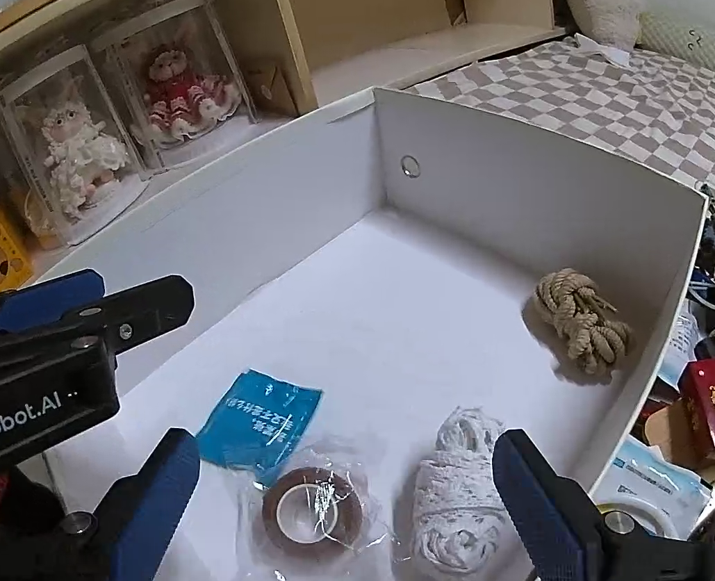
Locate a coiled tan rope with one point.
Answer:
(584, 322)

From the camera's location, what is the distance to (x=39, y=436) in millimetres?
71

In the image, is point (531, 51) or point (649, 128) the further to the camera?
point (531, 51)

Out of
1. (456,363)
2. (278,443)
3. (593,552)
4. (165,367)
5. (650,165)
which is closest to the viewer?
(593,552)

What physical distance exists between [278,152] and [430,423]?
205mm

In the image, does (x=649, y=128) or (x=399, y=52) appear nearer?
(x=649, y=128)

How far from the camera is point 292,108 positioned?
53.5 cm

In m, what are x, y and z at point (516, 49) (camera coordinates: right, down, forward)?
(0.332, -0.508, 0.754)

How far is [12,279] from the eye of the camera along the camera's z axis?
391mm

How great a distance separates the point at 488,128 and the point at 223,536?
303mm

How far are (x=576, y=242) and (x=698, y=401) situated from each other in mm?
133

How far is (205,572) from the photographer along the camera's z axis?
0.187 m

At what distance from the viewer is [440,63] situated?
64.0 centimetres

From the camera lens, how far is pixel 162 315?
5.39 inches

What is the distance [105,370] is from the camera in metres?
0.085

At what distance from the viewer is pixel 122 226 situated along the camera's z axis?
228mm

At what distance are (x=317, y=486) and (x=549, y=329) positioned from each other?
0.599 ft

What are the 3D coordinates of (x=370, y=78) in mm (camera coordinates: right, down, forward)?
(22, -340, 630)
